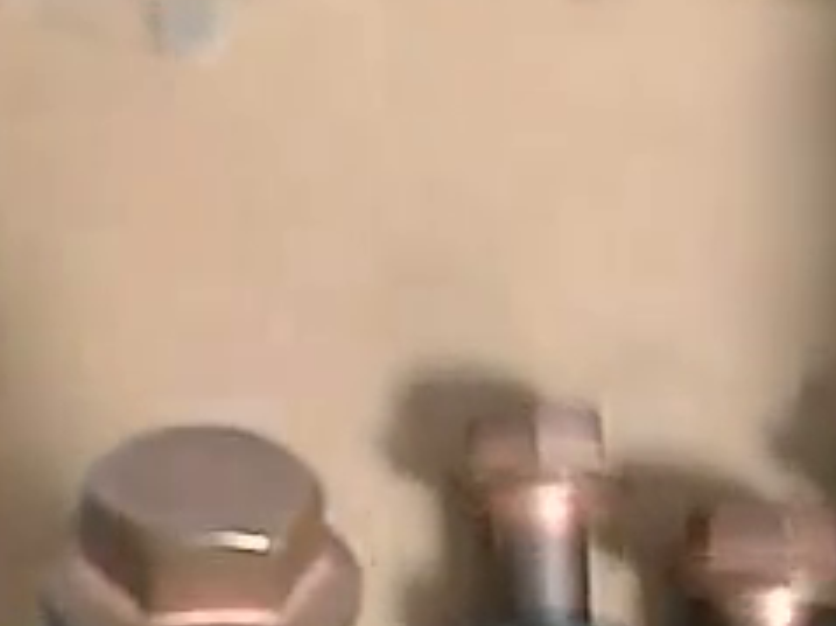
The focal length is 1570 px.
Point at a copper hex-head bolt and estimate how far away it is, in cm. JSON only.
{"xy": [536, 452], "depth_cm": 17.0}
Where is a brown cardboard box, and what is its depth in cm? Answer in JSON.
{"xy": [96, 40], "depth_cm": 20.6}
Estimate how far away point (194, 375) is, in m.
0.193
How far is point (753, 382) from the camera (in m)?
0.184
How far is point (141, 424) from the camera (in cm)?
19.3
